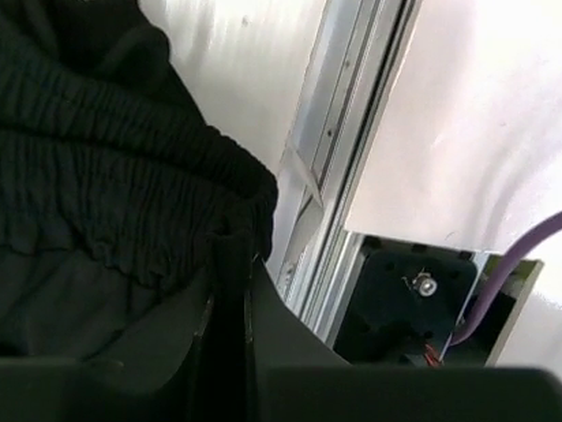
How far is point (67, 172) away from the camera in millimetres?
202

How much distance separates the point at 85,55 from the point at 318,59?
10.0 centimetres

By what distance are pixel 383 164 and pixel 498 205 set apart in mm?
72

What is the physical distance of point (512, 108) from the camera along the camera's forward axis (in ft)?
0.867

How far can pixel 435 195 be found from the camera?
0.275 m

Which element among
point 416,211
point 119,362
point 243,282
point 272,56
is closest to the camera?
point 119,362

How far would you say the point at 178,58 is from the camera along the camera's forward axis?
225mm

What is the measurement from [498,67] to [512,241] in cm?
9.8

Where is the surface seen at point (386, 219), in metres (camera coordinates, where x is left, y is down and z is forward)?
(-0.054, 0.004, 0.275)

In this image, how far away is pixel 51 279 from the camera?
0.689 feet

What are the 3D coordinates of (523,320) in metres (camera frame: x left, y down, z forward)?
(-0.144, 0.065, 0.323)

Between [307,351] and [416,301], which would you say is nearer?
[307,351]

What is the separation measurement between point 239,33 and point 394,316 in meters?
0.176

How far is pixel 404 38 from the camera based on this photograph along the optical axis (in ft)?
0.798

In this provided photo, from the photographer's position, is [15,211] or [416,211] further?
[416,211]

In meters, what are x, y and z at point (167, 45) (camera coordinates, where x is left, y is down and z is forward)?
(0.046, -0.067, 0.214)

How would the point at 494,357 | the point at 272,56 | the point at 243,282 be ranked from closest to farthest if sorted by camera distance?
the point at 243,282
the point at 272,56
the point at 494,357

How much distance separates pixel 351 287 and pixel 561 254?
12.4 centimetres

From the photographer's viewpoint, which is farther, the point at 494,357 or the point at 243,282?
the point at 494,357

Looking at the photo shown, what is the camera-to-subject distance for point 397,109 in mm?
252

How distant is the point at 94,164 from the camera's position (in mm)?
202

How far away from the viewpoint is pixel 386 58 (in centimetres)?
25.2

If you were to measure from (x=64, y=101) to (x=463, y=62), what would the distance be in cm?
17.6
